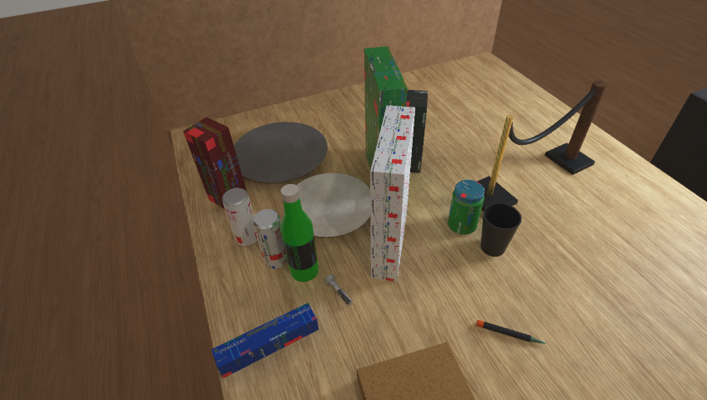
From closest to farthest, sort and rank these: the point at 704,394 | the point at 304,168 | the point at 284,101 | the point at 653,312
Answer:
1. the point at 704,394
2. the point at 653,312
3. the point at 304,168
4. the point at 284,101

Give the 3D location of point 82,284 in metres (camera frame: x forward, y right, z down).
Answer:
(1.868, -1.169, 0.366)

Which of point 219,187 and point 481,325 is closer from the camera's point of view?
point 481,325

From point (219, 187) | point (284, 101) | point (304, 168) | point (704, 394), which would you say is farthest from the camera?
point (284, 101)

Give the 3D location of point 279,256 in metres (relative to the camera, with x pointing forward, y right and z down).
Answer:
(0.882, -0.151, 0.115)

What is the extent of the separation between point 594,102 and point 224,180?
862 mm

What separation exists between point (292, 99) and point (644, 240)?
1.02 meters

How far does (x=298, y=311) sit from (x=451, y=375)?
0.28 meters

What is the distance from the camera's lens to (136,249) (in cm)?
199.8

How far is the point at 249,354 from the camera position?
741mm

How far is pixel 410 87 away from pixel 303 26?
0.40 meters

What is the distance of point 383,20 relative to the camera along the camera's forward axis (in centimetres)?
132.3

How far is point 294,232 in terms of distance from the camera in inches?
30.79

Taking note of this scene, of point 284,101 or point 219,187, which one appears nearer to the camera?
point 219,187

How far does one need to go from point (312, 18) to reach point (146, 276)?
4.370ft

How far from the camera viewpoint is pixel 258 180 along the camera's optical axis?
108.1 cm

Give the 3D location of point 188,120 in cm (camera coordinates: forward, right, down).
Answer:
(128.5, -49.0, -23.7)

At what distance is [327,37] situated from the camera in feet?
4.23

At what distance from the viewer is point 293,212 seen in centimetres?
76.0

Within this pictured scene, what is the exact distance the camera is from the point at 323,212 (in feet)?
3.34

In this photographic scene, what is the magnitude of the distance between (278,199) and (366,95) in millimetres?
329

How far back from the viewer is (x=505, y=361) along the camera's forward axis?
75.3cm
